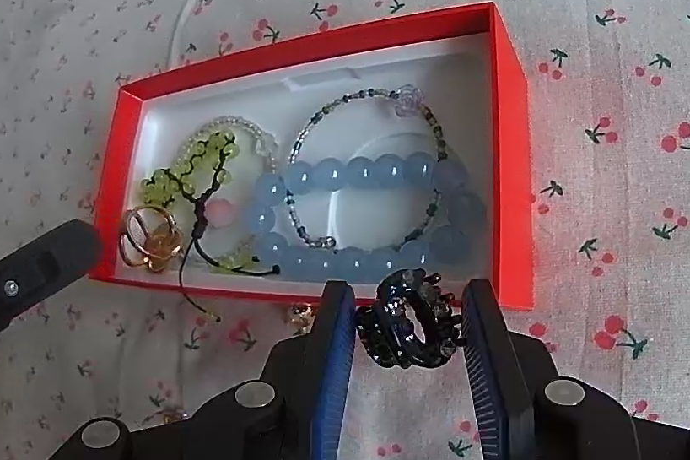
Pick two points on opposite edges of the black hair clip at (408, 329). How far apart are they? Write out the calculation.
Real size ≈ 2.3 cm
Edge pixels: (408, 270), (408, 367)
Apparent size = 367 − 270 = 97 px
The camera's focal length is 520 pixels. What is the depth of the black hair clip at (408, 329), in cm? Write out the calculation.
Depth = focal length × real size ÷ apparent size = 520 × 2.3 ÷ 97 = 12.3 cm
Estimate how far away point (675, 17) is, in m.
0.187
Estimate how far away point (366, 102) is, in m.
0.184
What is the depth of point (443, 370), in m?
0.175
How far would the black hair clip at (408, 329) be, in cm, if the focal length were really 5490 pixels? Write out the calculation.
Depth = focal length × real size ÷ apparent size = 5490 × 2.3 ÷ 97 = 130.2 cm
